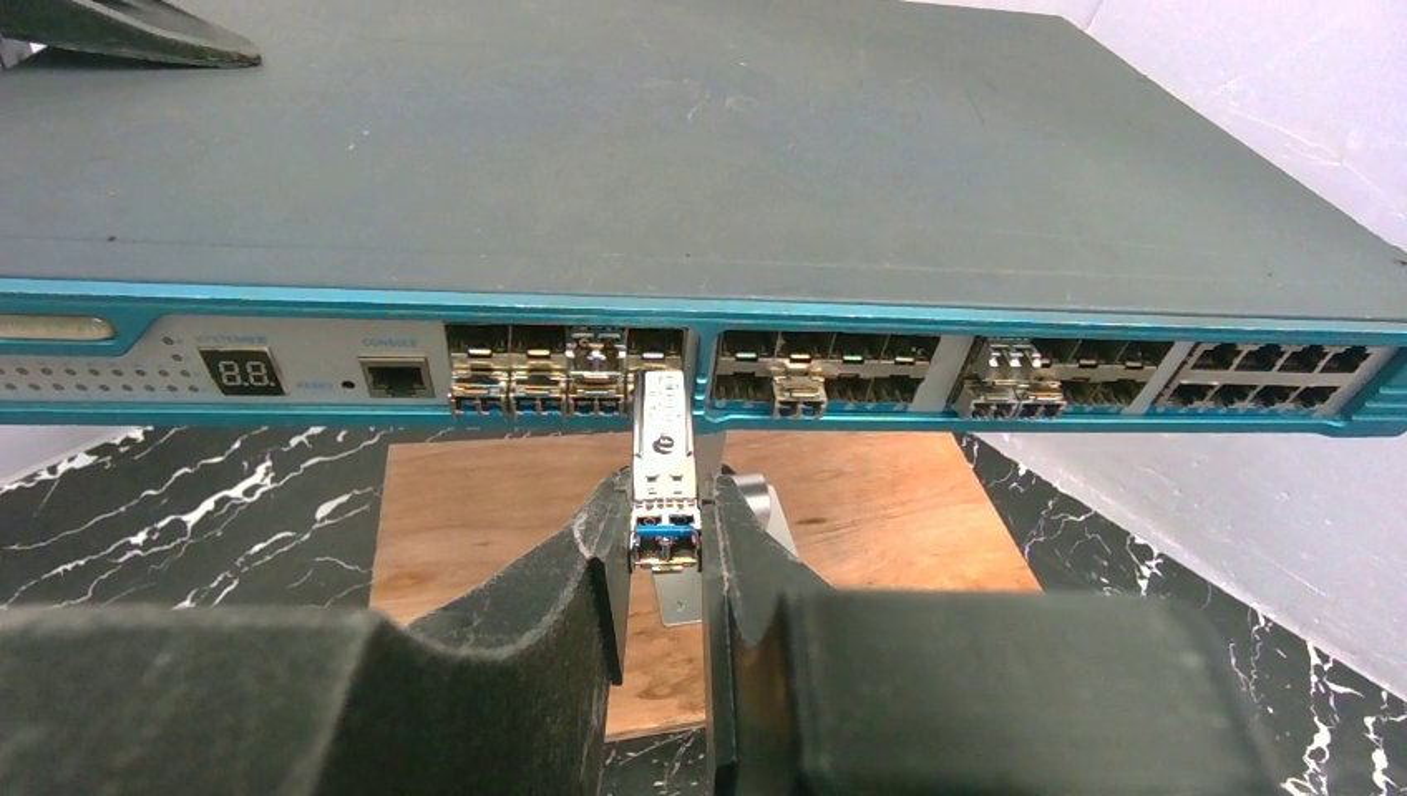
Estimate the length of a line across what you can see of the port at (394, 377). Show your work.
Actual size: about 1.6 cm
Edges: (364, 377), (430, 377)
Size in pixels = 430 - 364 = 66 px
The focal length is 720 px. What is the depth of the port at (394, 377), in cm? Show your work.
Depth = focal length * actual size / size in pixels = 720 * 1.6 / 66 = 17.5 cm
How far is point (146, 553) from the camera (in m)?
0.44
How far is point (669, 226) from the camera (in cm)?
19.3
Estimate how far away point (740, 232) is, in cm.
19.4
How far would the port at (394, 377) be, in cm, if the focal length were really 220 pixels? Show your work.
Depth = focal length * actual size / size in pixels = 220 * 1.6 / 66 = 5.3 cm
